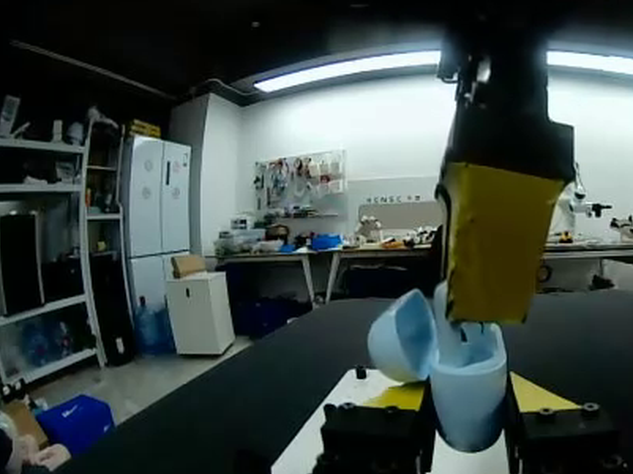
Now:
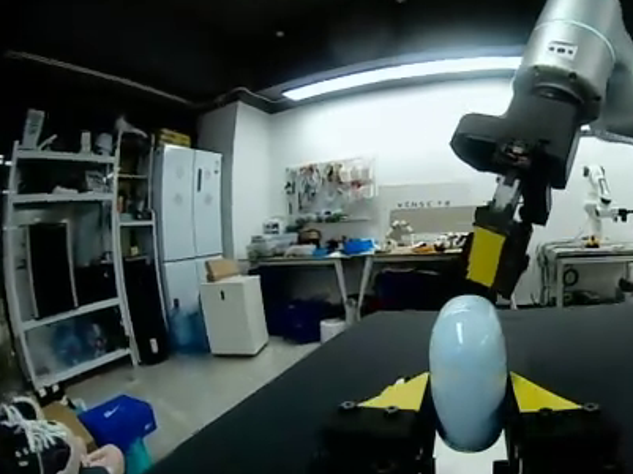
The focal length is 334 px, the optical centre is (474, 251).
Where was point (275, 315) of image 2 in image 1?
[242, 313]
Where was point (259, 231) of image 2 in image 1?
[227, 226]
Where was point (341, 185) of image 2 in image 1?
[310, 180]
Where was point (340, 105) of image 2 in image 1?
[311, 97]
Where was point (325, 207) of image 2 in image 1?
[294, 202]
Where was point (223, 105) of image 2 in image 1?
[195, 96]
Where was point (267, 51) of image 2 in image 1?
[241, 42]
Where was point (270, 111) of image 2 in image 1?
[242, 103]
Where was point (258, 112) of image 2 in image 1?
[229, 105]
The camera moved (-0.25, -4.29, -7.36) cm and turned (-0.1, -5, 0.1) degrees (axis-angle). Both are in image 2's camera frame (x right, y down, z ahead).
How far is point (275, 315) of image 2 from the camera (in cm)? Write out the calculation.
Match in image 1: (242, 313)
Lens distortion: too large to triangulate
Estimated depth ≈ 264.2 cm
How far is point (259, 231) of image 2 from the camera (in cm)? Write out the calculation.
Match in image 1: (227, 226)
Lens distortion: too large to triangulate
Estimated depth ≈ 325.9 cm
